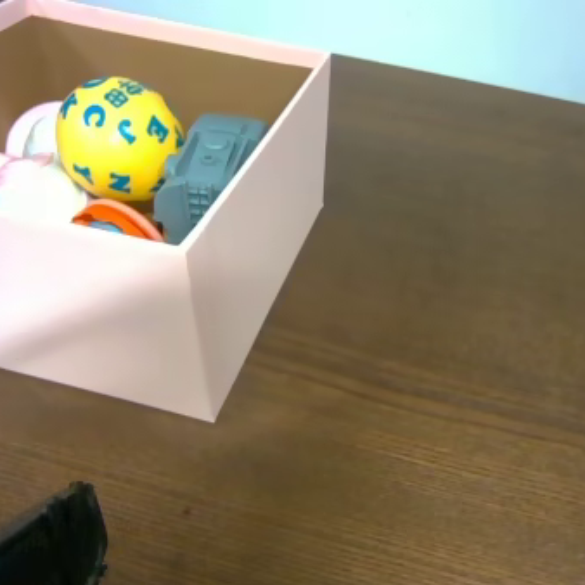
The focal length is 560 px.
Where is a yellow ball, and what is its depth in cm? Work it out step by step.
Position in the image: (120, 130)
Edges: (88, 191), (141, 85)
Apparent size = sqrt((141 - 88)^2 + (191 - 85)^2) = 119 px
Physical size: about 6.2 cm
Depth = focal length * physical size / apparent size = 560 * 6.2 / 119 = 29.2 cm
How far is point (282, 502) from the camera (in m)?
0.236
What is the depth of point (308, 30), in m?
0.580
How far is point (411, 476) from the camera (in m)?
0.252
